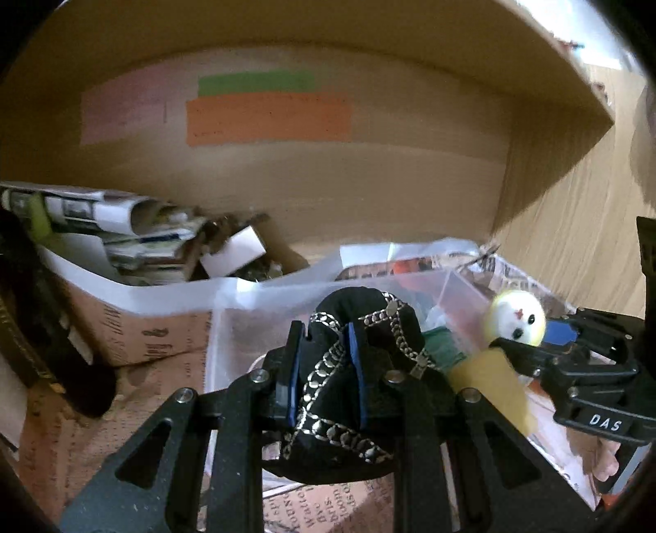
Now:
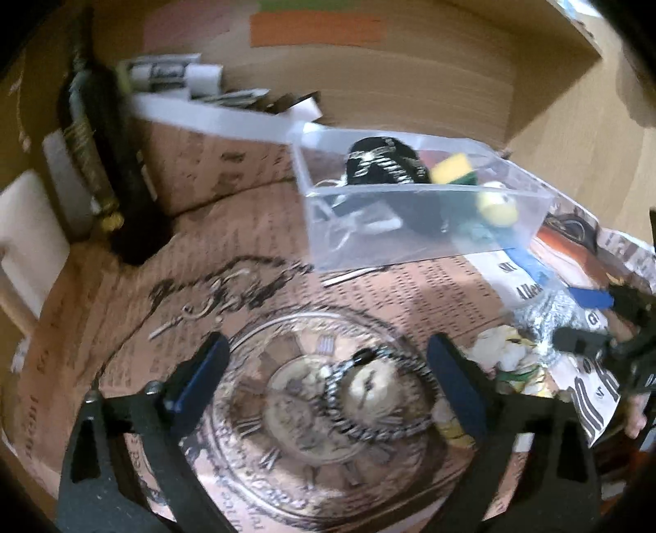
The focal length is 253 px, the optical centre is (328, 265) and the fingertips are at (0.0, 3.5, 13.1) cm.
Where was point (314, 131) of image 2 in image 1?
[249, 291]
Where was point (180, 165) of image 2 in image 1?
[106, 330]
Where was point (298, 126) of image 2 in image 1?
[229, 285]
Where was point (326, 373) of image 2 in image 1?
out of view
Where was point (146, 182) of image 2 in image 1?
[76, 347]
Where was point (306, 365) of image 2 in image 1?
out of view
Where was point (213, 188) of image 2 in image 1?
[145, 354]
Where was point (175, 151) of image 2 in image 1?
[96, 317]
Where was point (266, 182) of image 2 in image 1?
[200, 346]
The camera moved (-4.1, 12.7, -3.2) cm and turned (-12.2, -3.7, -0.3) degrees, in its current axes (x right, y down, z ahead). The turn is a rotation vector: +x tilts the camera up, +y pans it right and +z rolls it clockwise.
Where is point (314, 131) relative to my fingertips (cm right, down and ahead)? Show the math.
In image 1: (249, 291)
Lens distortion: too large to triangulate
Depth ≈ 25.8 cm
Right of the camera ≈ -1.6 cm
Down from the camera ≈ -15.2 cm
From the fingertips = (right, down, depth) − fingertips = (-1.6, -15.2, 25.8) − (0.0, 3.5, 13.1) = (-1.6, -18.7, 12.7) cm
Between the fingers? no
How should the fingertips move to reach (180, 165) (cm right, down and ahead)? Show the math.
In image 1: (106, 330)
Lens distortion: too large to triangulate
Depth ≈ 21.3 cm
Right of the camera ≈ -15.3 cm
Down from the camera ≈ -10.4 cm
From the fingertips = (right, down, depth) − fingertips = (-15.3, -10.4, 21.3) − (0.0, 3.5, 13.1) = (-15.3, -13.9, 8.2) cm
Between the fingers? no
